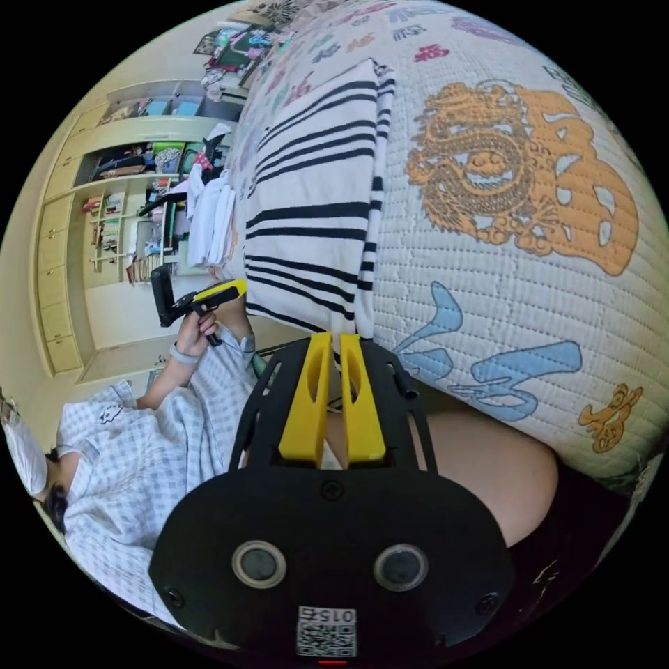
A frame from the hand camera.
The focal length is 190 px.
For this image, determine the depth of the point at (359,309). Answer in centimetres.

Approximately 17.3 centimetres.

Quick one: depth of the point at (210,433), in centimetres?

Approximately 24.6 centimetres.

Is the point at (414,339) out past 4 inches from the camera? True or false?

True.

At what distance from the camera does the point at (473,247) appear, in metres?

Approximately 0.099 metres.

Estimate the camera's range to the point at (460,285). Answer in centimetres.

Approximately 11.0 centimetres.

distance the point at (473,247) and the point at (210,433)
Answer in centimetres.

Approximately 38.0 centimetres.

